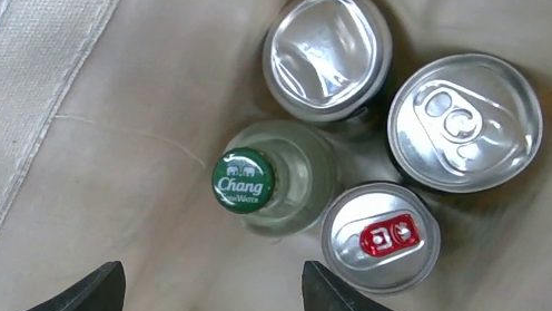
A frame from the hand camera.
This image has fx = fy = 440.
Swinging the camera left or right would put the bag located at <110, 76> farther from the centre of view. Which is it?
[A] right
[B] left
[A]
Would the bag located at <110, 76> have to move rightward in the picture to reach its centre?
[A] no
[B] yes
[B]
